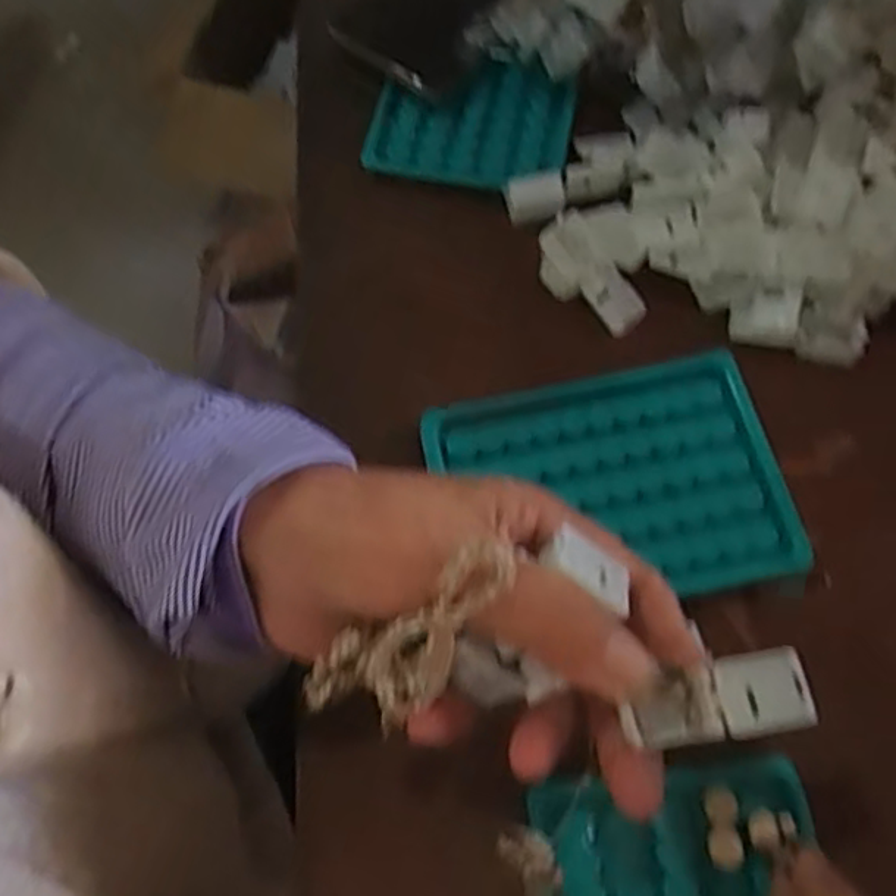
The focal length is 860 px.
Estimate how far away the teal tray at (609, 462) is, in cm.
34.1
